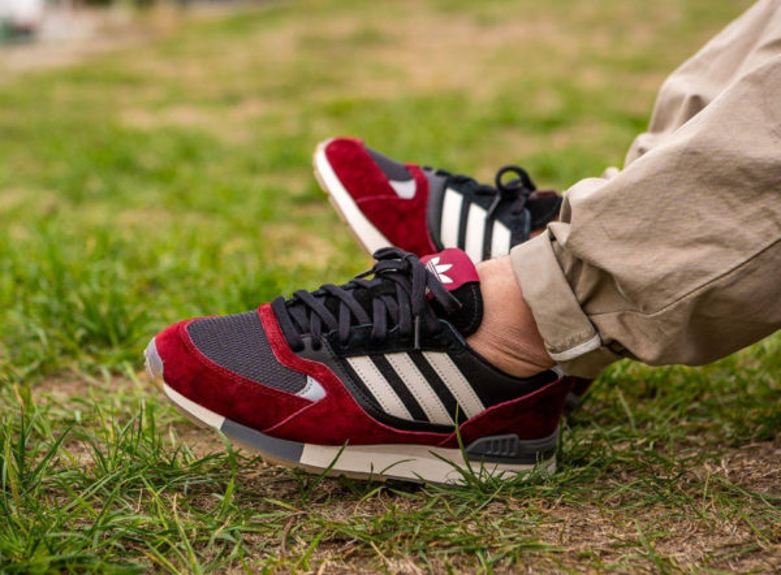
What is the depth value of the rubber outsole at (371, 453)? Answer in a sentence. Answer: From the viewpoint of this photo, the rubber outsole at (371, 453) is 0.833 m away.
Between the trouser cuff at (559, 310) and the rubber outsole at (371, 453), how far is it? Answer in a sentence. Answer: Measured in 3D, the distance from the rubber outsole at (371, 453) to the trouser cuff at (559, 310) is 0.167 m.
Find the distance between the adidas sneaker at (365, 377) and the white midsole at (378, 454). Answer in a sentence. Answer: The adidas sneaker at (365, 377) and the white midsole at (378, 454) sit about 0.056 m from each other.
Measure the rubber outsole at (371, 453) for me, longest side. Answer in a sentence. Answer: The maximum extent of the rubber outsole at (371, 453) is roughly 0.290 m.
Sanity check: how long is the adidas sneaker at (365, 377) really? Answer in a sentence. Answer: At full length, the adidas sneaker at (365, 377) measures close to 0.292 m.
